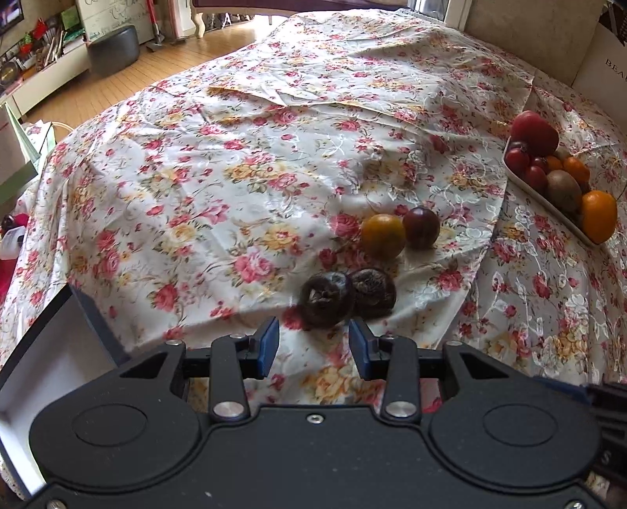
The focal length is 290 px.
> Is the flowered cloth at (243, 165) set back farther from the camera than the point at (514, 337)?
yes
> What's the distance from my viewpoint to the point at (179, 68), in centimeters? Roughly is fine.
The estimated depth of the point at (179, 68) from the camera is 133 centimeters.
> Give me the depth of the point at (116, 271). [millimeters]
In this image, the depth of the point at (116, 271) is roughly 221 millimeters.
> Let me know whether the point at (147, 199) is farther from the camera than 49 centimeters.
no
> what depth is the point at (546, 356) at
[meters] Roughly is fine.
The range from the camera to the point at (546, 356) is 0.19 meters.
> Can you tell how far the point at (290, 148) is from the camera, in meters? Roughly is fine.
The range from the camera to the point at (290, 148) is 0.29 meters.
